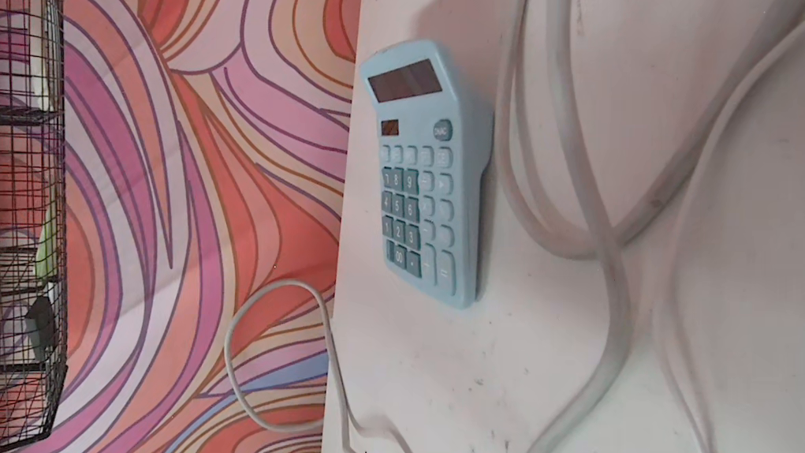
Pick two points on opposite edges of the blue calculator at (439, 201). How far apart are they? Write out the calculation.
Real size ≈ 14.5 cm
Edges: (420, 40), (452, 305)
Apparent size = sqrt((452 - 420)^2 + (305 - 40)^2) = 267 px
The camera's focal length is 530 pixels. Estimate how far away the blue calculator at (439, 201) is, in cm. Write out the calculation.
Distance = focal length * real size / apparent size = 530 * 14.5 / 267 = 28.8 cm
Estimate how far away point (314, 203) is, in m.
0.610
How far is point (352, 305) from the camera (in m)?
0.524
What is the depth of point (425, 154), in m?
0.326
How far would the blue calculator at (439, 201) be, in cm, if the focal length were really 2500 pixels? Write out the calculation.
Distance = focal length * real size / apparent size = 2500 * 14.5 / 267 = 135.8 cm
